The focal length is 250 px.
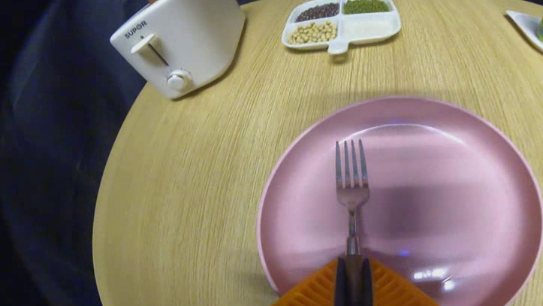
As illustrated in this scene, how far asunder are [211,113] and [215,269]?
0.204 meters

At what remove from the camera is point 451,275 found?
0.369 feet

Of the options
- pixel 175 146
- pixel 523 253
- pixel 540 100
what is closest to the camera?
pixel 523 253

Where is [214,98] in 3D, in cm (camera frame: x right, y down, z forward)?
(-8.1, -8.1, 32.2)

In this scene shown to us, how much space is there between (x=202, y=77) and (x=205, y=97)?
0.033 meters

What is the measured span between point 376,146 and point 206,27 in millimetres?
264

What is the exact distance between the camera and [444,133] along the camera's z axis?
160 millimetres

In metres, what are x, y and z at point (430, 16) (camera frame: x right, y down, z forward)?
(0.213, -0.245, 0.259)

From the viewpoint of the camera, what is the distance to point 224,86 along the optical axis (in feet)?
1.076

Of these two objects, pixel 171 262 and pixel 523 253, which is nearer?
pixel 523 253

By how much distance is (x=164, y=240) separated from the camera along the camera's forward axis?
0.787 ft

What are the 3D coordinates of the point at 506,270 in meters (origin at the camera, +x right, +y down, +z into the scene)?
(0.149, 0.095, 0.090)

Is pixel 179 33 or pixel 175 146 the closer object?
pixel 179 33

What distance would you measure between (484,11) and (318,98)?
1.164ft

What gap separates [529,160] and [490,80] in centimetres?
11.5

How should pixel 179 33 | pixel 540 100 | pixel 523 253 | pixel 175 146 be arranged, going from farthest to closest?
pixel 175 146 → pixel 179 33 → pixel 540 100 → pixel 523 253

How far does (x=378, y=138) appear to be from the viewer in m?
0.186

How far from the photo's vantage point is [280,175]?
7.24 inches

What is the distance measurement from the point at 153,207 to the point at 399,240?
26.7cm

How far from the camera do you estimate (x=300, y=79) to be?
27.4 centimetres

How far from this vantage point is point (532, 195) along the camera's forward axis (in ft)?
0.310

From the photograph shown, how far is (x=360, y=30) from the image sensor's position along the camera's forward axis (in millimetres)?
263
